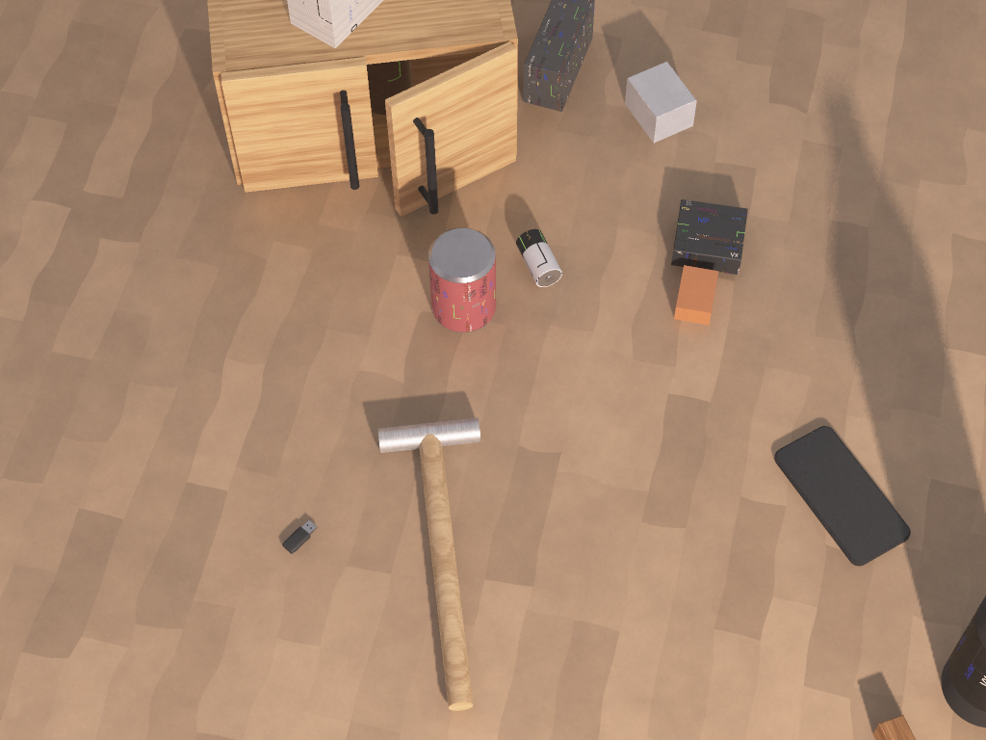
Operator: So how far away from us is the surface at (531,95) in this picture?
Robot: 2.15 meters.
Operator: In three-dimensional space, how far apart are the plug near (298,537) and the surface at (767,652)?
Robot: 0.51 meters.
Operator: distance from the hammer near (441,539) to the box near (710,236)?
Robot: 0.49 meters.
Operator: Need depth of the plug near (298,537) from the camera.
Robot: 1.86 meters.
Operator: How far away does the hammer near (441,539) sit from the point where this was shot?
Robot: 1.83 meters.
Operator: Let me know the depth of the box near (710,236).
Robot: 2.02 meters.
